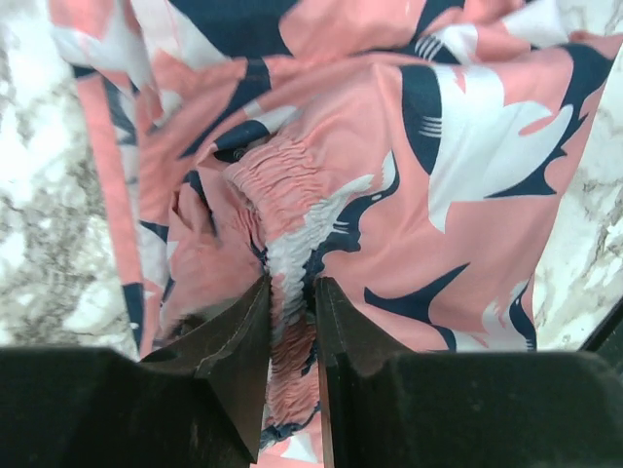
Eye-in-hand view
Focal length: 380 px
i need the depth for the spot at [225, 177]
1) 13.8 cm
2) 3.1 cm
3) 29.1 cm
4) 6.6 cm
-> 1) 13.8 cm
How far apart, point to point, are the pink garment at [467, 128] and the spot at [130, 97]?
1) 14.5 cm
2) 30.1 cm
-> 1) 14.5 cm
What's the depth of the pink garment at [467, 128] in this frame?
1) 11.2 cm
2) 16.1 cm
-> 2) 16.1 cm
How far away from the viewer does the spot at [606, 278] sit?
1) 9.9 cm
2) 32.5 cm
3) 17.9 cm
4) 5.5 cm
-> 2) 32.5 cm
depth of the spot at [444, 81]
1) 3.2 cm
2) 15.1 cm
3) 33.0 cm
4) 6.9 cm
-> 2) 15.1 cm
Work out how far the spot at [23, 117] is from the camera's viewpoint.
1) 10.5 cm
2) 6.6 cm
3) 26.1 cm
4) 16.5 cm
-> 4) 16.5 cm
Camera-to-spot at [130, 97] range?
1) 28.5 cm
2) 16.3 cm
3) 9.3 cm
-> 2) 16.3 cm
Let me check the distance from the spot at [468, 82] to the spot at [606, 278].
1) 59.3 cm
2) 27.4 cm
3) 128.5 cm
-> 2) 27.4 cm
